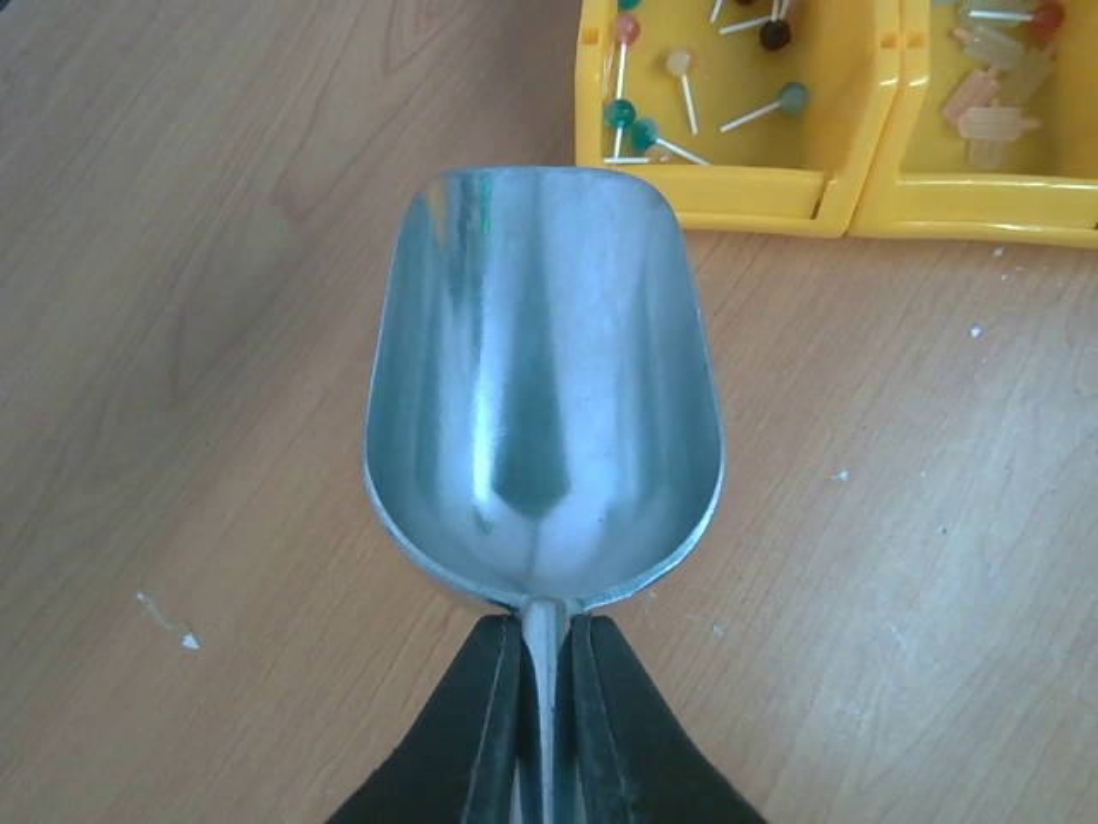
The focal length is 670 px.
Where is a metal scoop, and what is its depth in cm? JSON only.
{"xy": [546, 445], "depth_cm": 11.7}
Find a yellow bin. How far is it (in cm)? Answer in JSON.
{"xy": [870, 162], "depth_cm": 27.1}
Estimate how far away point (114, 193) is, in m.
0.344
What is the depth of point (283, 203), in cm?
33.8
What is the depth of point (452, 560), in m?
0.103
